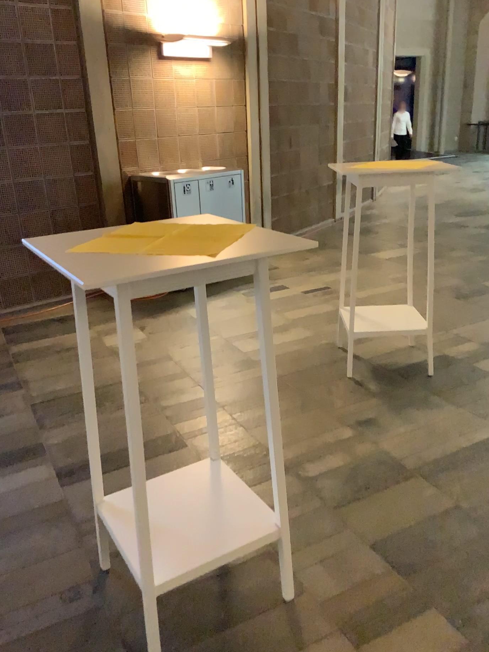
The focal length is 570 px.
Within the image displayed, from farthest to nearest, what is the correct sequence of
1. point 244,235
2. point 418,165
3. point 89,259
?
point 418,165 → point 244,235 → point 89,259

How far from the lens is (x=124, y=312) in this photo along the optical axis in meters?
1.29

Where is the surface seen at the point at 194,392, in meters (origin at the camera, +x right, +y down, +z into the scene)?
(-0.29, 0.38, 3.26)

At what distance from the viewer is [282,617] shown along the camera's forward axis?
1785 millimetres

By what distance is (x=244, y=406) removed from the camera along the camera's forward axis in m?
3.13

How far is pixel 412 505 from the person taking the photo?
7.44 feet

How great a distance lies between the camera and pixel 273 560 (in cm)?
203

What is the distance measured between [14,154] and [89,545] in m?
3.46

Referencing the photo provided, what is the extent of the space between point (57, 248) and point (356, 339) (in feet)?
7.73

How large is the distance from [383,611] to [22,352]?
306cm

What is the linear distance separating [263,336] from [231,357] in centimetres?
222

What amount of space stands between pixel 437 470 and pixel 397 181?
1.49m

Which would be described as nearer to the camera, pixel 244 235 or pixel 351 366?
pixel 244 235

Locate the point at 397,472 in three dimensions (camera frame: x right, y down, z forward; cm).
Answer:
(66, 64, 247)

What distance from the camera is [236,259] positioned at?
135 centimetres

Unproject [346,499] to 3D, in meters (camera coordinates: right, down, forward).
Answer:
(0.42, 0.71, 2.32)

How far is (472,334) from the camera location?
392cm

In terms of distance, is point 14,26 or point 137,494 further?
point 14,26

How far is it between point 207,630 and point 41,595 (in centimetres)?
59

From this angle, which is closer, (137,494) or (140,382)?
(137,494)

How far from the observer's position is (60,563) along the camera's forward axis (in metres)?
2.04

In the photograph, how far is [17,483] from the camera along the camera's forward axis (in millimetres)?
2530

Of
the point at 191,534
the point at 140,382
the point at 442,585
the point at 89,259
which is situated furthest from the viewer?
the point at 140,382
